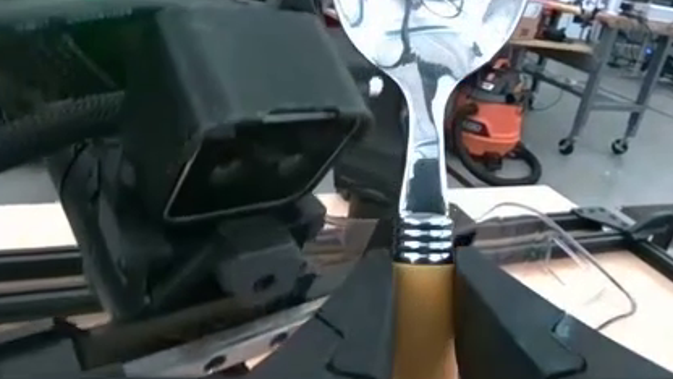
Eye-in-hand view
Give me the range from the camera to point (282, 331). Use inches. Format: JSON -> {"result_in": 6.5}
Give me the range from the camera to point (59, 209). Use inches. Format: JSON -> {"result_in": 21.5}
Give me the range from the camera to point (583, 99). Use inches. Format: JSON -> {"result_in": 130.1}
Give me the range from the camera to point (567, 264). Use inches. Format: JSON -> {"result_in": 23.2}
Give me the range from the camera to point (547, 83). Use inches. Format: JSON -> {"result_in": 161.0}
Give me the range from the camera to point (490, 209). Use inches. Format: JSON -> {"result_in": 26.1}
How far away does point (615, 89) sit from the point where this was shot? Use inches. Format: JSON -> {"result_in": 148.5}
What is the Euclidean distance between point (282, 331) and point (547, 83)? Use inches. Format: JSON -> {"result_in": 172.5}
